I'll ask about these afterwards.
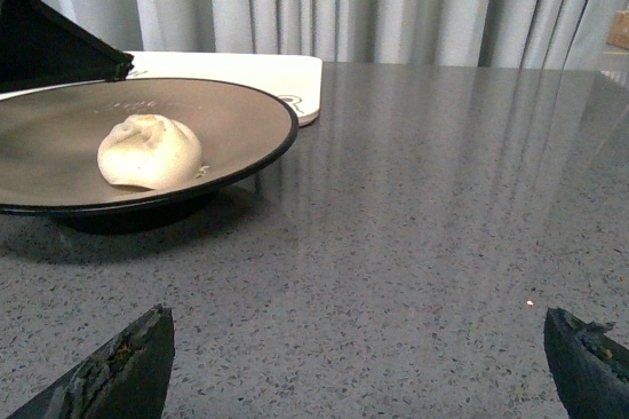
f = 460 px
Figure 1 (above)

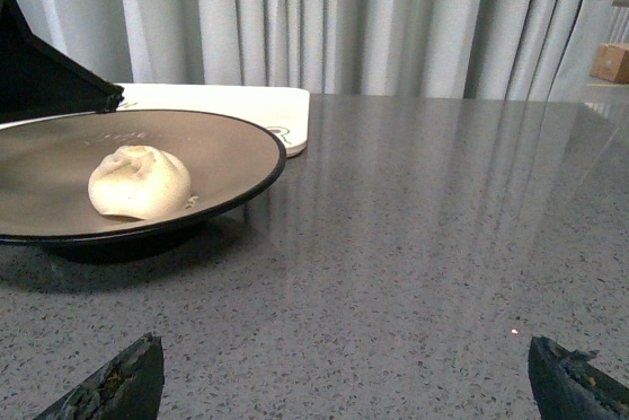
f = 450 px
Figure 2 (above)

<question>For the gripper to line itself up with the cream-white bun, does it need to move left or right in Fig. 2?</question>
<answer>left</answer>
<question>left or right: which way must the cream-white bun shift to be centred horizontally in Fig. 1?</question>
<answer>right</answer>
